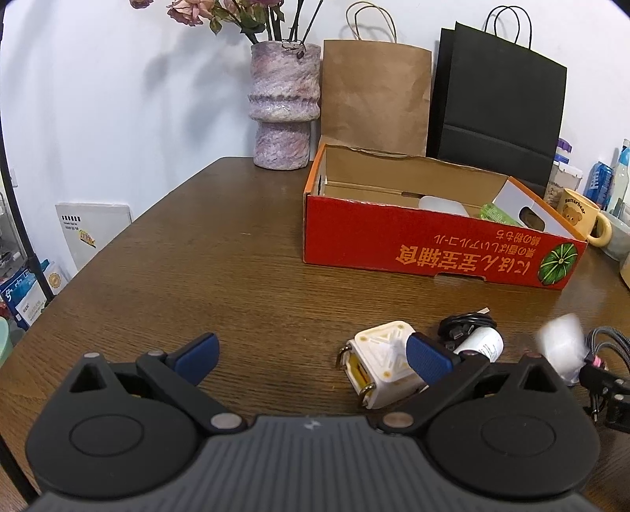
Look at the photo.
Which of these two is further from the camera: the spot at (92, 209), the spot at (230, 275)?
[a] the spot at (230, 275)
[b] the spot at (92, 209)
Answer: b
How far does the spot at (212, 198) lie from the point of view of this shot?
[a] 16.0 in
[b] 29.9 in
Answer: a
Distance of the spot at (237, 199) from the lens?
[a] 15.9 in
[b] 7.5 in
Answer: a
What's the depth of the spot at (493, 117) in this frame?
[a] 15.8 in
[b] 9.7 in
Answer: a
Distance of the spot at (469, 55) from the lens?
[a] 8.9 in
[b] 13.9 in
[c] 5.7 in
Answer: b
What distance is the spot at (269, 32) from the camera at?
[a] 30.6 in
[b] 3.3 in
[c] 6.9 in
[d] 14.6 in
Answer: d
